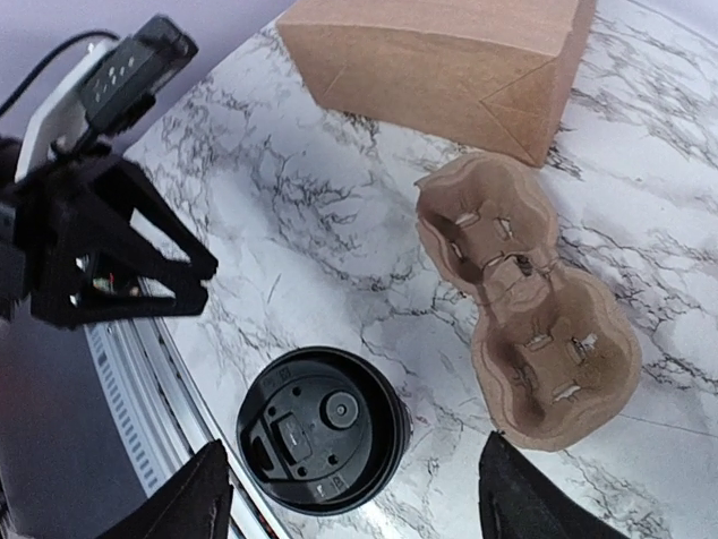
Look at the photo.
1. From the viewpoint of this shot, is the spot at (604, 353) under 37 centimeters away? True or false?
True.
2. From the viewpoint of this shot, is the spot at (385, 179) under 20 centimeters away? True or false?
False.
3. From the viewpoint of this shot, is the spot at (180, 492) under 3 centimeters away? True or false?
False.
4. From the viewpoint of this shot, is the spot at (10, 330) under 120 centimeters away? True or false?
True.
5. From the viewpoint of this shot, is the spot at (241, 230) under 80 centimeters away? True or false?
True.
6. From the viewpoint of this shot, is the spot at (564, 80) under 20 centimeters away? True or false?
False.
